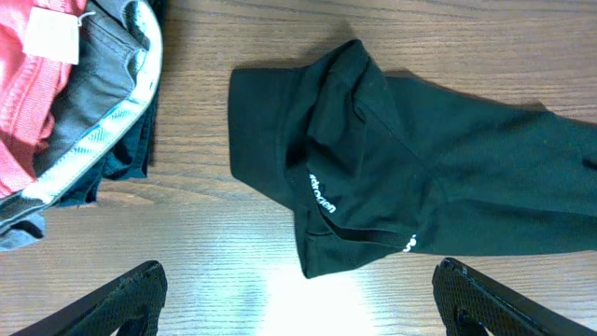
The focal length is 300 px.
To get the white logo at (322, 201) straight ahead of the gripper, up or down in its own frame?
Down.
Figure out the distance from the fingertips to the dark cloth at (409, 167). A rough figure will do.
259 mm.
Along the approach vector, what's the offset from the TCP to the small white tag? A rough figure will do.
156 mm.
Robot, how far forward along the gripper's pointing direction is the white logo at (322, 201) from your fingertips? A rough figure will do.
170 mm.
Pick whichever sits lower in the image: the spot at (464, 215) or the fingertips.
The fingertips.
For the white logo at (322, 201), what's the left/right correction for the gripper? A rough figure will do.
20 mm to the right.
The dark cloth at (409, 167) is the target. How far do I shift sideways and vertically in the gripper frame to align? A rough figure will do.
115 mm to the right; 70 mm down.
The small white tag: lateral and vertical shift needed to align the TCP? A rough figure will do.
175 mm to the left; 59 mm up.
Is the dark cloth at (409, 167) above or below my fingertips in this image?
Above.
